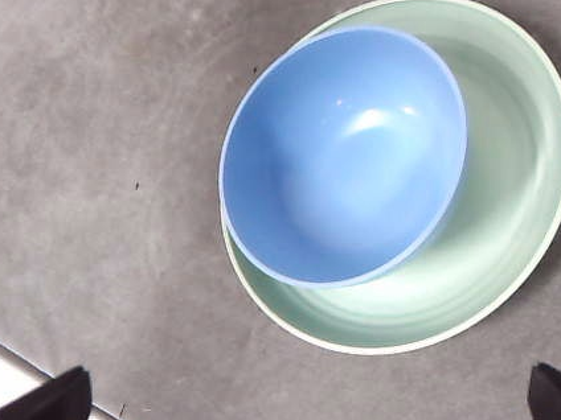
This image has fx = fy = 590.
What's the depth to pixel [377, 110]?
13.7 inches.

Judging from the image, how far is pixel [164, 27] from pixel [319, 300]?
10.1 inches.

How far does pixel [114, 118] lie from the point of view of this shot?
18.6 inches.

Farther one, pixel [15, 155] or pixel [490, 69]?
Pixel [15, 155].

